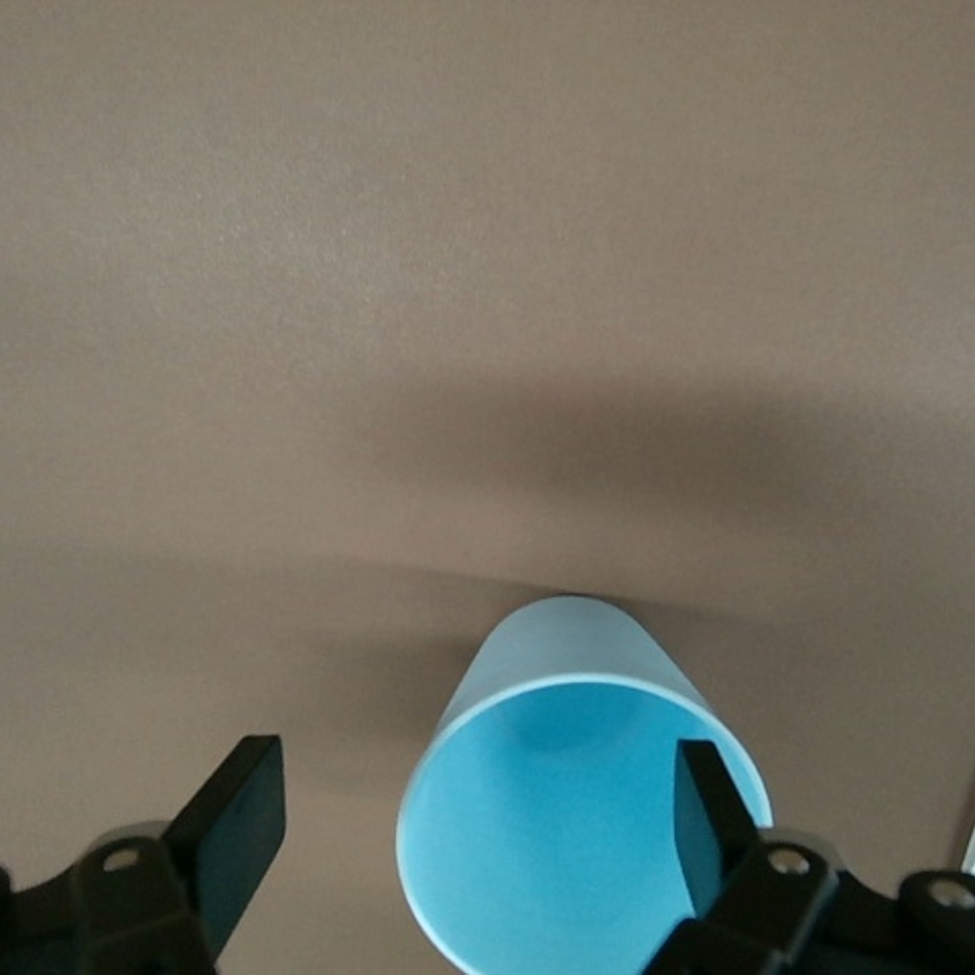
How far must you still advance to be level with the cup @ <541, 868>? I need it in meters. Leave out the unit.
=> 0.020
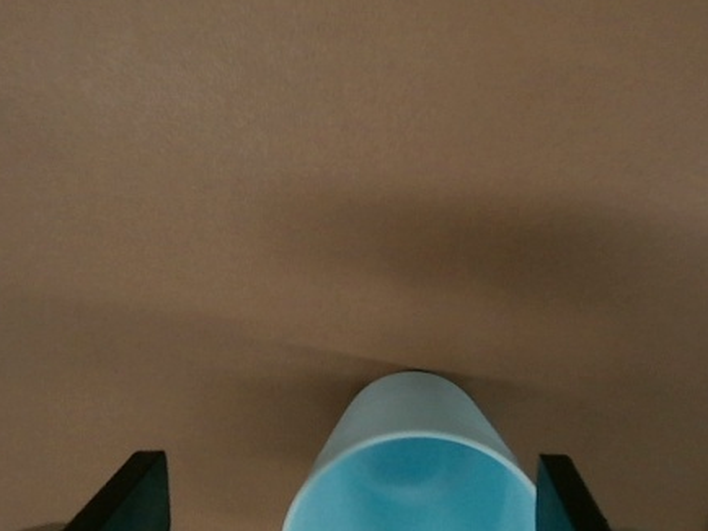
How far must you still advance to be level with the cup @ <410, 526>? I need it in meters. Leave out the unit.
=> 0.066
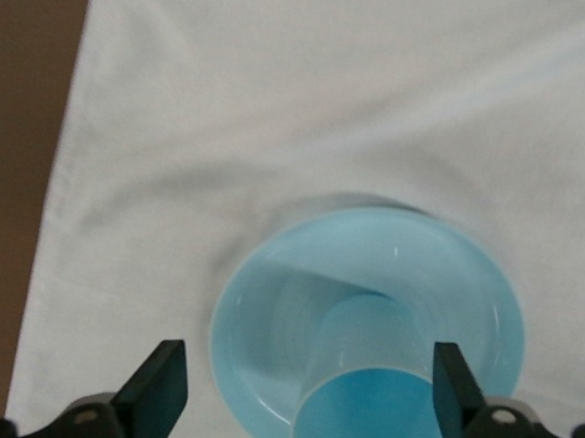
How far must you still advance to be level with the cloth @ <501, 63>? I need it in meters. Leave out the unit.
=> 0.093
